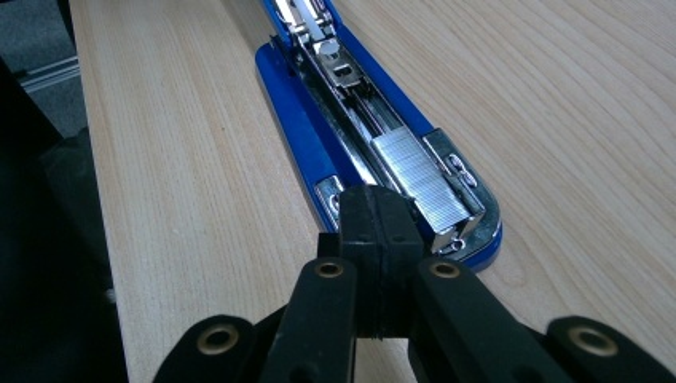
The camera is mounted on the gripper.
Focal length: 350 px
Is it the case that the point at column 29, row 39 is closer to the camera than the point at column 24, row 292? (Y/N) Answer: N
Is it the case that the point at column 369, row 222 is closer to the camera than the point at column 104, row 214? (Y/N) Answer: Y
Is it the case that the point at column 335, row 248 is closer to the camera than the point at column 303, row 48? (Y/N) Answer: Y
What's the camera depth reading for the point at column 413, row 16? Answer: 186mm
